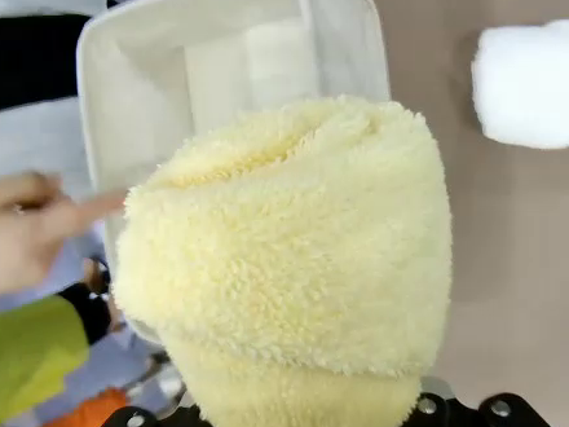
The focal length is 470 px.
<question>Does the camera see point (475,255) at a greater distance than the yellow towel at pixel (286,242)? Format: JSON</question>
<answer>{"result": true}</answer>
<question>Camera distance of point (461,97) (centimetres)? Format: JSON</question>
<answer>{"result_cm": 35.7}</answer>
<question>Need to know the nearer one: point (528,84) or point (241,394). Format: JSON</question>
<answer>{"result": "point (241,394)"}</answer>
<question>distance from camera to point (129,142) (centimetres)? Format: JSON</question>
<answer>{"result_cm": 41.2}</answer>
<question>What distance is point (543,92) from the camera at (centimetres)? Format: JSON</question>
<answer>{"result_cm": 26.2}</answer>
